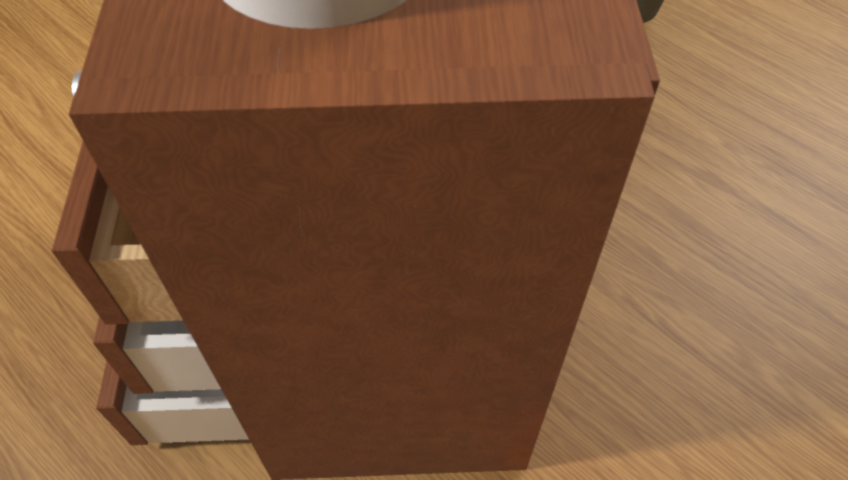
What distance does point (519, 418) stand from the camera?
463 millimetres

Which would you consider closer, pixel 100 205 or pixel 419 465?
pixel 100 205

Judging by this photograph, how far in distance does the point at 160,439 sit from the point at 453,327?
285 mm

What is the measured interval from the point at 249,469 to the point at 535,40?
1.340 ft

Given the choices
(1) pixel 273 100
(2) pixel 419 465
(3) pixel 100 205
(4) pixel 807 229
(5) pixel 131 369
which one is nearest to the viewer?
(1) pixel 273 100

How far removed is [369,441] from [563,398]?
0.17 meters

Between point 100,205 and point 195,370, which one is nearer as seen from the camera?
point 100,205

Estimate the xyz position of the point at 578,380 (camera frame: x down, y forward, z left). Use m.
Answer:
(0.108, 0.587, -0.119)

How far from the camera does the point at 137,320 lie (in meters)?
0.40

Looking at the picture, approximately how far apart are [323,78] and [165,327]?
0.922 ft

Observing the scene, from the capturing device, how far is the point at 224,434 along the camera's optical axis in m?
0.54

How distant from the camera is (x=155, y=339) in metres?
0.42

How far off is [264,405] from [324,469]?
12.0cm

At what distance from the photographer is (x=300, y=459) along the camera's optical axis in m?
0.51

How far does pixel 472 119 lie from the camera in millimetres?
244

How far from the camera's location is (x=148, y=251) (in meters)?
0.30

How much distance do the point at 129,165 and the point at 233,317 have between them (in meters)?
0.11

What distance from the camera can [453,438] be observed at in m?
0.49

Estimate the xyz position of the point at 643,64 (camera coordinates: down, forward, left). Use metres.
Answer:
(-0.057, 0.247, -0.071)

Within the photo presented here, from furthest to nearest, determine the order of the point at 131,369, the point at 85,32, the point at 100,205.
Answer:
the point at 85,32 → the point at 131,369 → the point at 100,205

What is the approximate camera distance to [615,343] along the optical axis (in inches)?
23.79

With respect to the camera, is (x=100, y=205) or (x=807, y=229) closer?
(x=100, y=205)

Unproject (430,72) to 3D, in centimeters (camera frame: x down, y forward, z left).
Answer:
(-5.4, 24.6, -0.2)
